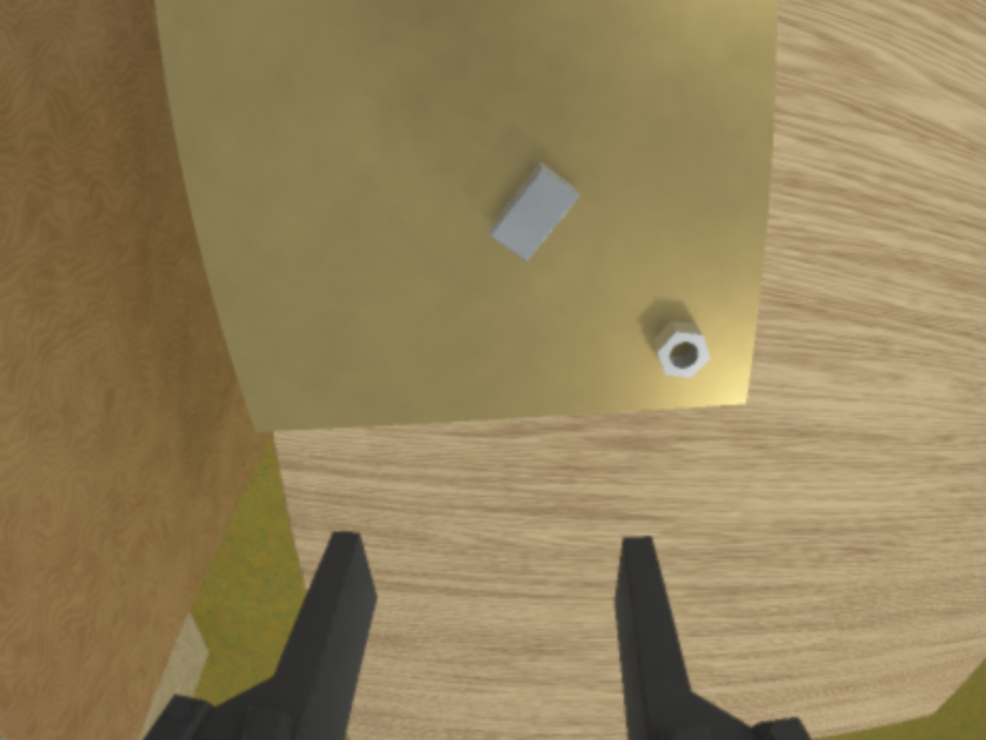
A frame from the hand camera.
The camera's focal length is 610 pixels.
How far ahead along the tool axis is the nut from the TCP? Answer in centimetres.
27.3 centimeters
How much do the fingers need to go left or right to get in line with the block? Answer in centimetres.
Right: 0.6 centimeters
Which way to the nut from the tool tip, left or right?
Right
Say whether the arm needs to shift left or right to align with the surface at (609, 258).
Right
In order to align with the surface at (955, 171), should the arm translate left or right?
Right
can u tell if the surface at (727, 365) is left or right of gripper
Right
